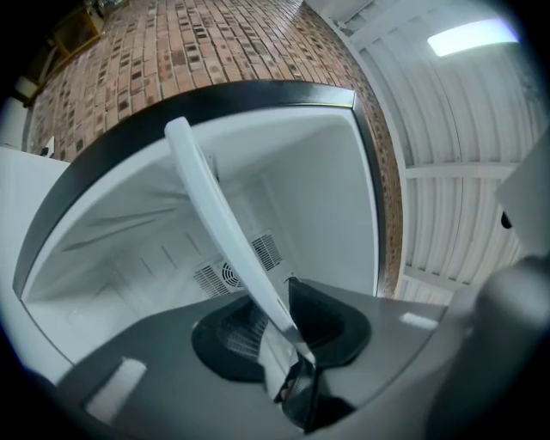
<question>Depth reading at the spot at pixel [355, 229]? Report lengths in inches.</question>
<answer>5.0 inches.</answer>
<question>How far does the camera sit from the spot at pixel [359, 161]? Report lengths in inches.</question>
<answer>3.6 inches.</answer>
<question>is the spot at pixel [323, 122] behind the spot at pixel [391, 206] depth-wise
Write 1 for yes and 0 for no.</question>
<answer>0</answer>
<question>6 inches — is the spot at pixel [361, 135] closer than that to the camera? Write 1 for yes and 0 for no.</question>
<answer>1</answer>
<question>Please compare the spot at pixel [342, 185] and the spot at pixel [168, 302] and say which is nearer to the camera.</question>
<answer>The spot at pixel [342, 185].</answer>
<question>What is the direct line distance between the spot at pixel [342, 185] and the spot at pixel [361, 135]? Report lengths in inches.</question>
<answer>1.9 inches.</answer>
